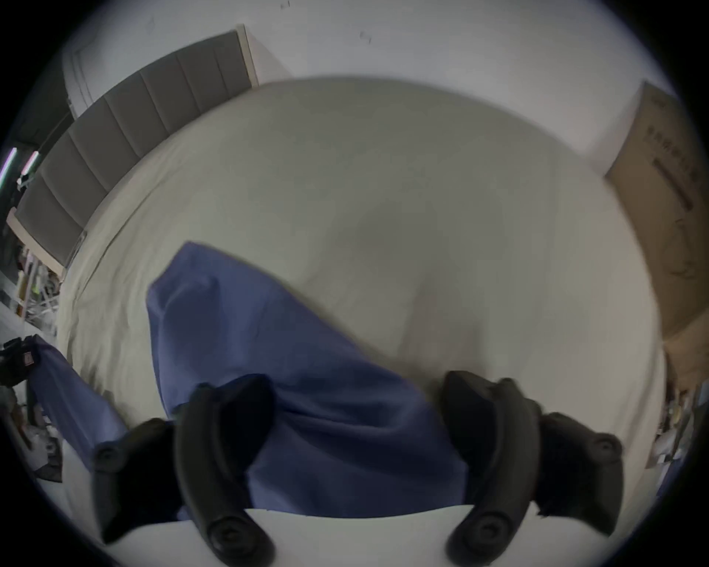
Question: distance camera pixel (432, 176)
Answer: 6.1 inches

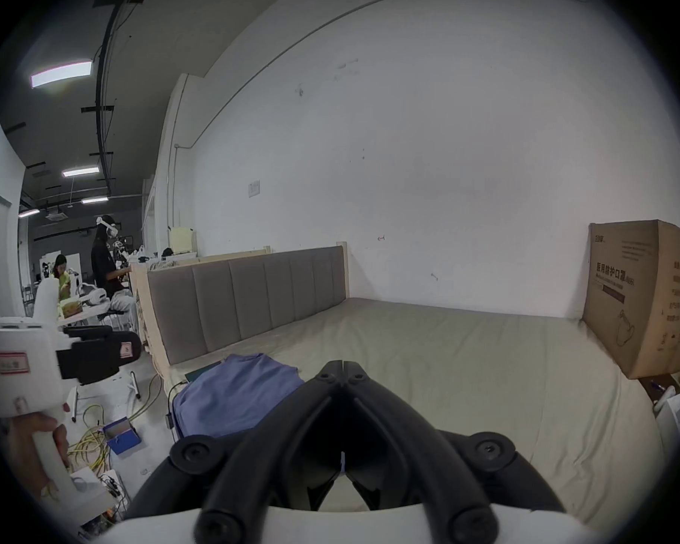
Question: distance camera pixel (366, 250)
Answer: 53.8 inches

